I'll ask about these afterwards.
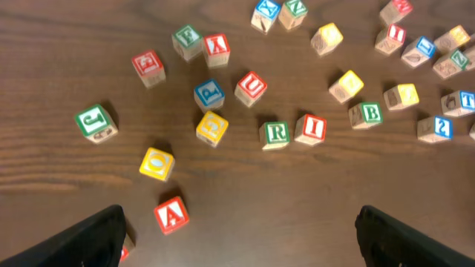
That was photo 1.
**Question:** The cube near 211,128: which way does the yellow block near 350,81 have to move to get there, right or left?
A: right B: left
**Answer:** B

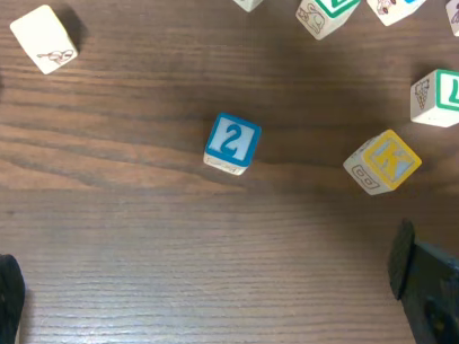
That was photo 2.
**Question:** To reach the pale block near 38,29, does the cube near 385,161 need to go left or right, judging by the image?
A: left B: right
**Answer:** A

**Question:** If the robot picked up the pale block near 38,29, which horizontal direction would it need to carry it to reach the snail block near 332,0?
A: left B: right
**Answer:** B

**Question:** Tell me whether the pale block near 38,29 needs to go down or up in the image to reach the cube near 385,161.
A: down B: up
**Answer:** A

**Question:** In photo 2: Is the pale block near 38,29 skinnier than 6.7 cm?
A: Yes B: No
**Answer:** A

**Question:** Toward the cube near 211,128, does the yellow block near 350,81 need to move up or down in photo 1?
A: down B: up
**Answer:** A

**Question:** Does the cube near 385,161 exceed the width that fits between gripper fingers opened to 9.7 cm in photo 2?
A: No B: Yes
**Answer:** A

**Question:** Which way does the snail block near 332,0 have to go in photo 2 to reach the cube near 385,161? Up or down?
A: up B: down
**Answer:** B

